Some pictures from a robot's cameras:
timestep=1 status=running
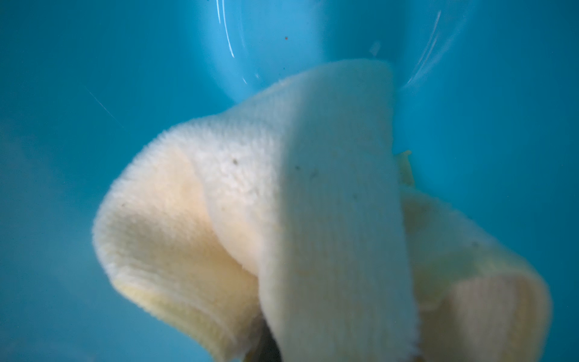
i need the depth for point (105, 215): 6.7 centimeters
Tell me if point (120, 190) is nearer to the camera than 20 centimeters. Yes
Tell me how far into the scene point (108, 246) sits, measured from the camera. 6.4 centimeters
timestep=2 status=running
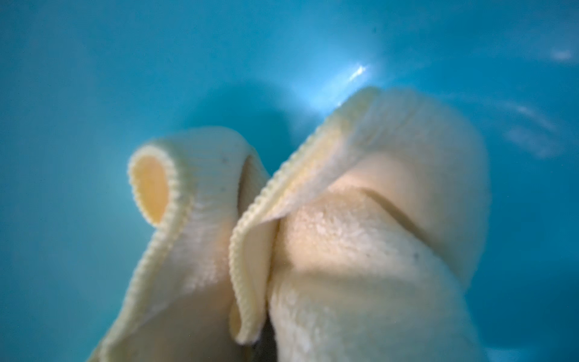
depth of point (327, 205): 7.2 centimeters
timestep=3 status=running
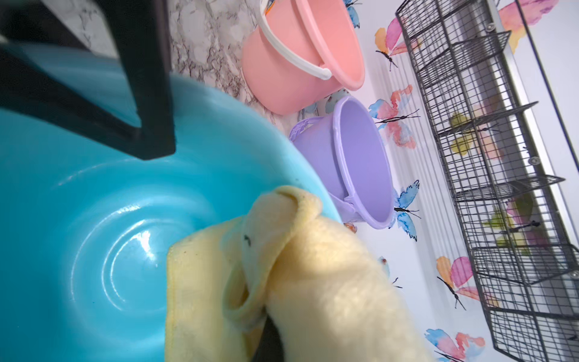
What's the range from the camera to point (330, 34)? 42.2 centimeters
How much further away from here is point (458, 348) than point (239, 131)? 36.2 centimeters
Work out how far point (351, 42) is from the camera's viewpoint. 41.5 centimeters
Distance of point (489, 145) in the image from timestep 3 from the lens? 41.0 centimeters
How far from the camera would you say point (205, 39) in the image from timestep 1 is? 14.4 centimeters
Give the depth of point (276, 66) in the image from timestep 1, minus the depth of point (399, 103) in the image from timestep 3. -35.1 centimeters
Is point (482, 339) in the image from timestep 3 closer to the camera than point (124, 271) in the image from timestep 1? No
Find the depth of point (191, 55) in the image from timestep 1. 14.3 centimeters
